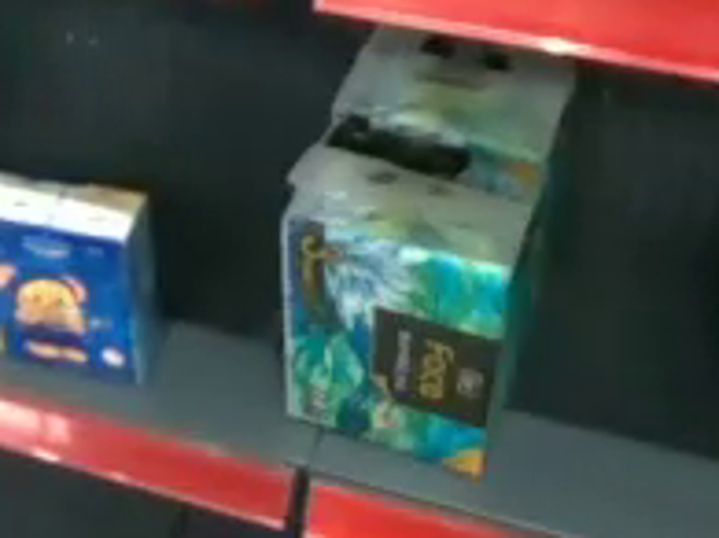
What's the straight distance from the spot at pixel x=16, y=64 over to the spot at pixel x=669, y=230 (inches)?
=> 20.7 in
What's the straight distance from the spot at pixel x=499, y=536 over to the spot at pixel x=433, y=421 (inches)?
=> 3.1 in
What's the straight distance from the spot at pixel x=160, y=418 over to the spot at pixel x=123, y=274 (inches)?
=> 4.4 in
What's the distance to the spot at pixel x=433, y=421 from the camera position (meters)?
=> 0.746 m
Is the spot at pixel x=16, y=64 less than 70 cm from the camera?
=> no
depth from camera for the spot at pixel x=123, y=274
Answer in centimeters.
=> 72.4 cm
